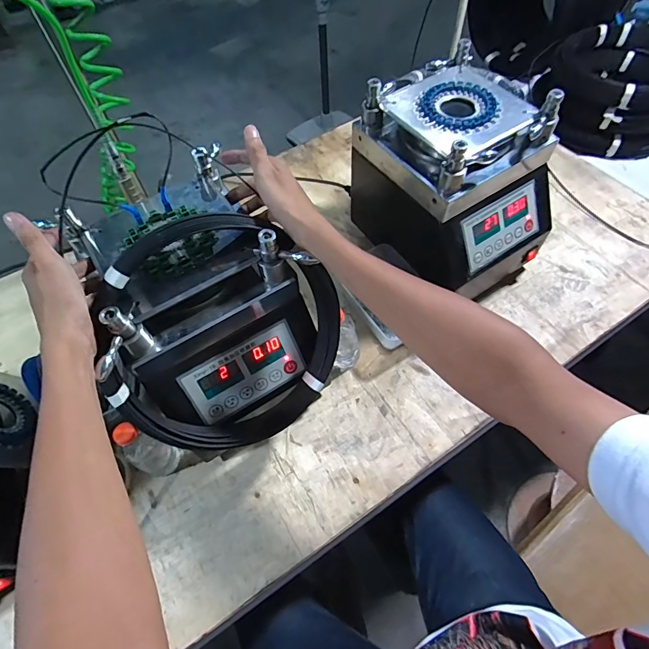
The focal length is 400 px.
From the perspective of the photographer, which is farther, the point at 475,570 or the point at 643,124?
the point at 643,124

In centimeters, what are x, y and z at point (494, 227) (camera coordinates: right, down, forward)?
(26.4, -15.0, 62.6)

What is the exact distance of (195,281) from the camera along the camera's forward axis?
0.45m

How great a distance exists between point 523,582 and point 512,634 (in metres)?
0.12

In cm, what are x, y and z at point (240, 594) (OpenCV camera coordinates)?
(-10.9, 35.2, 52.7)

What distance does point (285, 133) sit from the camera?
220.7cm

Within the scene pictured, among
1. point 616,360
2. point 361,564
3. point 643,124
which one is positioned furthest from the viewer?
point 616,360

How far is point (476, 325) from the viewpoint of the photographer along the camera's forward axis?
0.35 meters

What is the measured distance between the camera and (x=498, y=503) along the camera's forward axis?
4.090ft

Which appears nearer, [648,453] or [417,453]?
[648,453]

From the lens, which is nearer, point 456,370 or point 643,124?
point 456,370

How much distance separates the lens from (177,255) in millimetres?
459

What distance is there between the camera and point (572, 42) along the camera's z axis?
93.1 centimetres

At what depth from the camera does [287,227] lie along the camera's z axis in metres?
0.44

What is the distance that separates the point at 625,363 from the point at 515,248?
47.21 inches

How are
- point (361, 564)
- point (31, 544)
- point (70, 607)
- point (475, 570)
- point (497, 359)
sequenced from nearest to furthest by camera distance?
point (70, 607), point (31, 544), point (497, 359), point (475, 570), point (361, 564)

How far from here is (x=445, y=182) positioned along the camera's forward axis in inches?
21.40

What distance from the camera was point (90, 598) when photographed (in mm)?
245

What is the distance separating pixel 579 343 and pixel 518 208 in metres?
0.25

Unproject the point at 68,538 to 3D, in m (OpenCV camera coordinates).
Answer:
(-0.168, 0.140, 0.265)

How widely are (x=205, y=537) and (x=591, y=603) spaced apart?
0.60 metres

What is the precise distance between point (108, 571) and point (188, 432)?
21.9 centimetres

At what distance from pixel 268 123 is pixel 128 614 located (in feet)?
7.88
